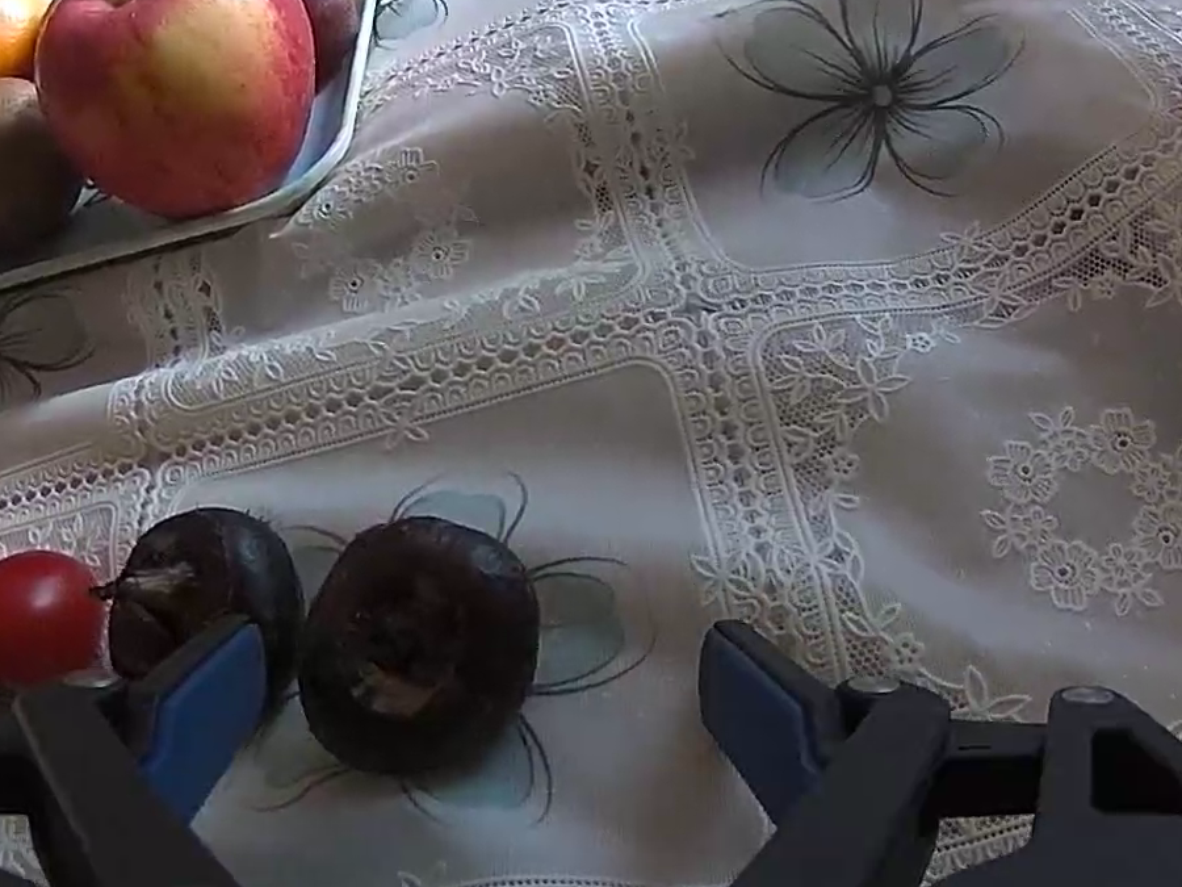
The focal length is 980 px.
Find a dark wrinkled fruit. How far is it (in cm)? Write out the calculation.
Pixel: (420, 645)
Endpoints: (396, 778), (443, 519)
Span in the image = sqrt((443 - 396)^2 + (778 - 519)^2) = 263 px
True span ≈ 4.5 cm
Depth = focal length * true span / span in the image = 980 * 4.5 / 263 = 16.8 cm
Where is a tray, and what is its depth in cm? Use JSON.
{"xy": [322, 153], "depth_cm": 25.6}
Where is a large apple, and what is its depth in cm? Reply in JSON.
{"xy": [177, 74], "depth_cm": 21.4}
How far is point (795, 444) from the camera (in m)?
0.18
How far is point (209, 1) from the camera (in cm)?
21.5
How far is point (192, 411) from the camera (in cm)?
23.1
